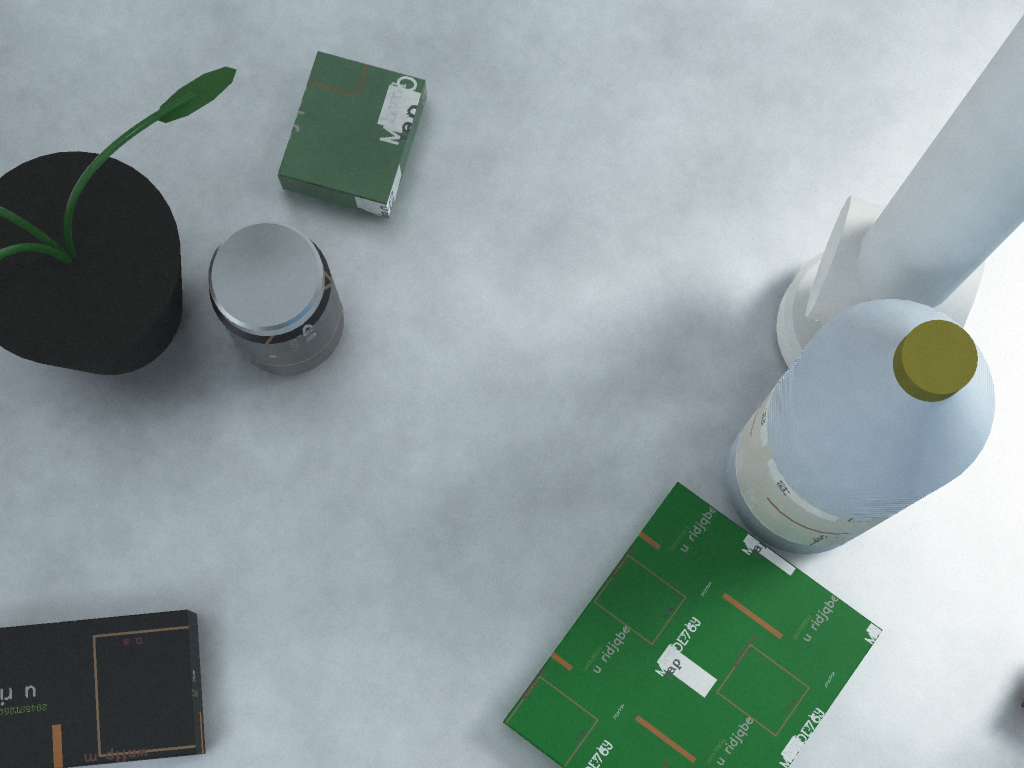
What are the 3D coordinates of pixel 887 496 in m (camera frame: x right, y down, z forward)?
(0.163, 0.049, 0.754)

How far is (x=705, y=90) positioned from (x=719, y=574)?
29.2cm

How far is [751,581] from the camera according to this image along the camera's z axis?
94.7cm

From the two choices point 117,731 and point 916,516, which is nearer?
point 117,731

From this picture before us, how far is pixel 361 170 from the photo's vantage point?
99.3 cm

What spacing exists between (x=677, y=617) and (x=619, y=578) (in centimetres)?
3.8

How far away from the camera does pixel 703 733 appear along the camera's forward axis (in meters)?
0.930

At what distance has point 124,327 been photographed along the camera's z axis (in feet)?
2.933

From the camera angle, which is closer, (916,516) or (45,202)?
(45,202)

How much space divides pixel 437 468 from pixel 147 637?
0.607 feet

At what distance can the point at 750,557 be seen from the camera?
0.950m

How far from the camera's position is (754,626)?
3.091ft

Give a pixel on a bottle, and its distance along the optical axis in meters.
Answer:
(861, 426), 0.726 meters

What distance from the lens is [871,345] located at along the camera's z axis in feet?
2.369

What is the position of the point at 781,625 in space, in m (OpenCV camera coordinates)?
(0.146, 0.131, 0.942)

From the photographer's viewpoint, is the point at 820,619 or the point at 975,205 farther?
the point at 820,619

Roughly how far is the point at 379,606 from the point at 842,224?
330 millimetres

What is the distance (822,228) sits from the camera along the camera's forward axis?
3.335 feet
